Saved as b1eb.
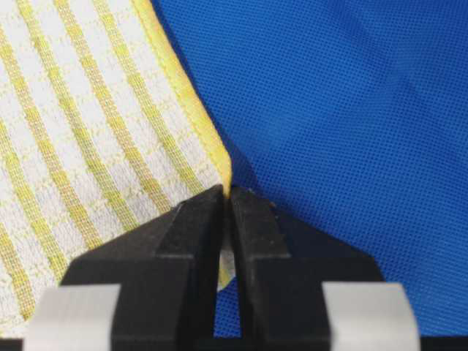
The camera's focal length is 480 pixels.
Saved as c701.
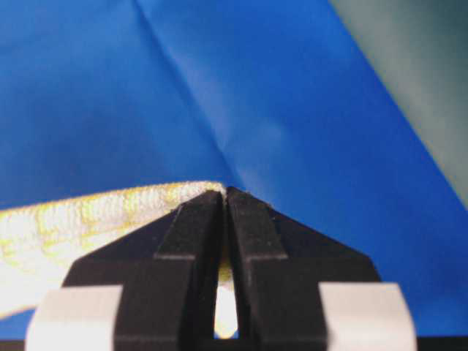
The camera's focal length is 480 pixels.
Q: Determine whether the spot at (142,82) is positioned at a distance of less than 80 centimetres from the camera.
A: yes
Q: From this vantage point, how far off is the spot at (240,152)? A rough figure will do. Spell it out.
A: thirty-one centimetres
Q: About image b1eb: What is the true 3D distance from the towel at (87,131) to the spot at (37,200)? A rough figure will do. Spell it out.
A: three centimetres
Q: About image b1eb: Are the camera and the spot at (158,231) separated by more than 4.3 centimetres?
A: yes
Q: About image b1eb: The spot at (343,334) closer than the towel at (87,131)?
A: yes
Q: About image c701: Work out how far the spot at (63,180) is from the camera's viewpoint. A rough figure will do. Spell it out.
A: thirty centimetres
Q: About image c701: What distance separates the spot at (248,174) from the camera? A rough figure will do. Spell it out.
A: thirty centimetres
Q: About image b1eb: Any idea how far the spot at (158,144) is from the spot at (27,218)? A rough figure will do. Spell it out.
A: five centimetres
